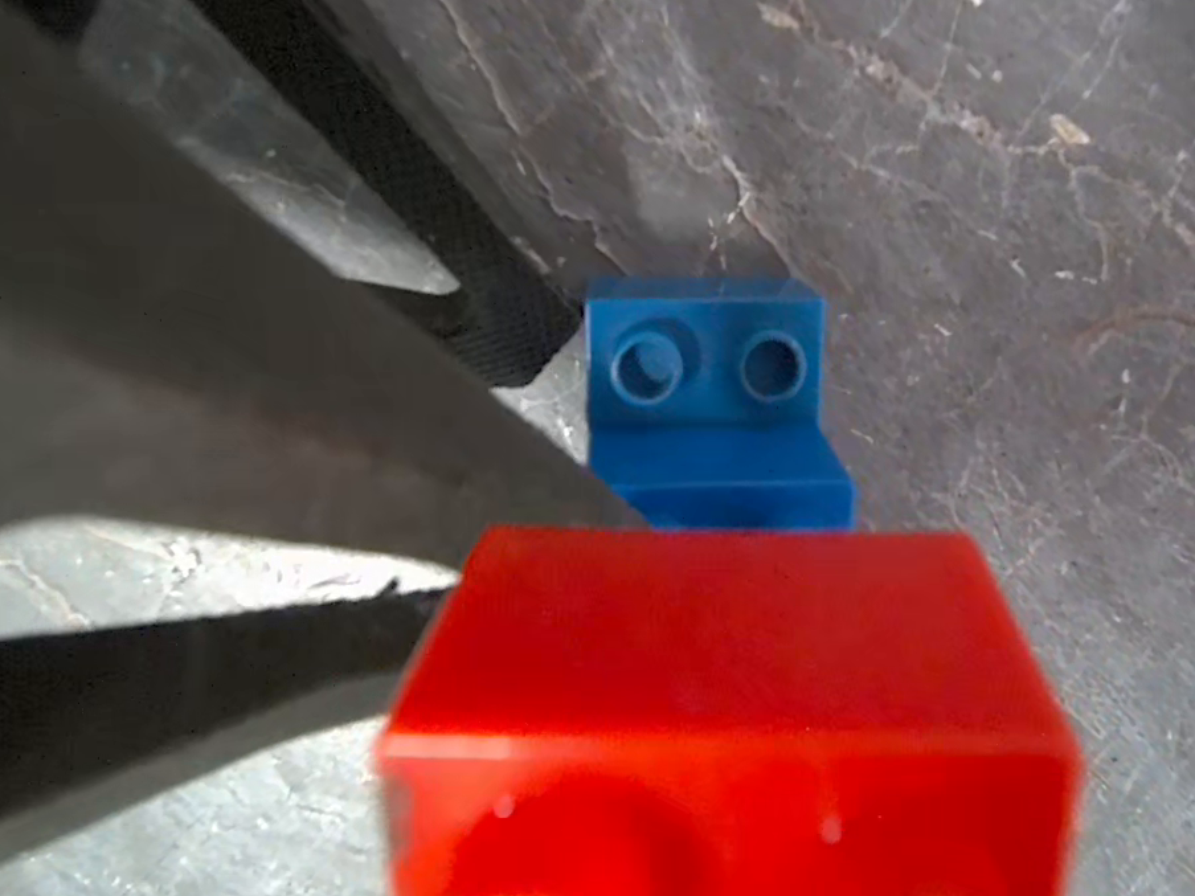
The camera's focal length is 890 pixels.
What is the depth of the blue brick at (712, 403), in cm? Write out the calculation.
True size: about 3.2 cm
Edge pixels: (588, 405), (821, 403)
Size in the image = sqrt((821 - 588)^2 + (405 - 403)^2) = 233 px
Distance from the camera = focal length * true size / size in the image = 890 * 3.2 / 233 = 12.2 cm
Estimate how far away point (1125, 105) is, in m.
0.14
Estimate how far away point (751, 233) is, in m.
0.13
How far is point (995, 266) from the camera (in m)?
0.14
